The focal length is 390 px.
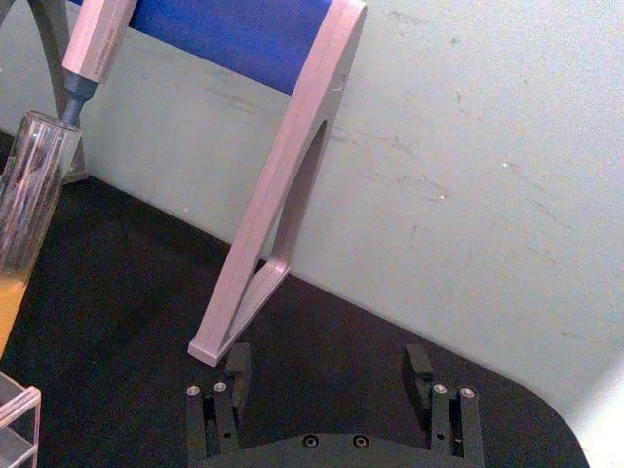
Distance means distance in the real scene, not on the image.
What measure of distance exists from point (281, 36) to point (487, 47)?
0.627 feet

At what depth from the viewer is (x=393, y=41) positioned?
348 mm

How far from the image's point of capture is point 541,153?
347 mm

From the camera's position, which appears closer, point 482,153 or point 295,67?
point 295,67

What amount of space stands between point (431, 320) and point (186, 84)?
1.239ft

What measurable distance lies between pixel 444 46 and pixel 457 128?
0.240 feet

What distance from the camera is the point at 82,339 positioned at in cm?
28.0

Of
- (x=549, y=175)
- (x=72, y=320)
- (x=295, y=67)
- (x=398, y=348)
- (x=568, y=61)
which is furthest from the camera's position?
(x=398, y=348)

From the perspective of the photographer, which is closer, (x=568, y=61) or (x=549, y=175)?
(x=568, y=61)

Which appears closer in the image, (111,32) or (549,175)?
(111,32)

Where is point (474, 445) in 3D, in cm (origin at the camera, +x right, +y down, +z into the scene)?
(4.9, 6.3, 11.4)

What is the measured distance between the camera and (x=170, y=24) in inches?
10.70

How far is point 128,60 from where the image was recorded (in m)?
0.430

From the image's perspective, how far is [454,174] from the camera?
0.373 m

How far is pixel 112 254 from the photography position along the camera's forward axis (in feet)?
1.221

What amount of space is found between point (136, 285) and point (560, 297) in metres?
0.412

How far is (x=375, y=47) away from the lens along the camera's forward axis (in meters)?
0.353

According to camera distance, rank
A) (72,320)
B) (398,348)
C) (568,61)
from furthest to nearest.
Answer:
1. (398,348)
2. (568,61)
3. (72,320)

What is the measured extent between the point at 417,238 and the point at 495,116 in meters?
0.137

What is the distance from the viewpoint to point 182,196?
468 mm

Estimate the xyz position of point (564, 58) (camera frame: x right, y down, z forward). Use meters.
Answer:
(0.214, -0.147, 0.319)

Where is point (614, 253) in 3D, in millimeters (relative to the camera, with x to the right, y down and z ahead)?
(288, 18, 358)

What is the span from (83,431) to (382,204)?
0.313 meters
